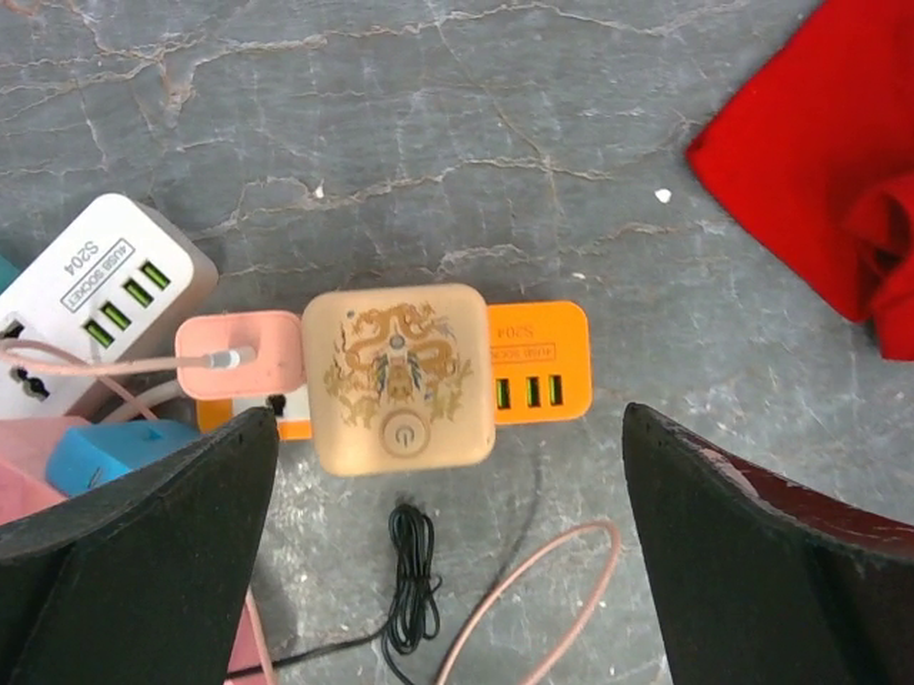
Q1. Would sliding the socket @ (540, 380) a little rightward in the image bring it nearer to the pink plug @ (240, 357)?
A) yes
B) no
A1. B

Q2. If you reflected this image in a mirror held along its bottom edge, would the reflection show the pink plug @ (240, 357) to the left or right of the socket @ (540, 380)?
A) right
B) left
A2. B

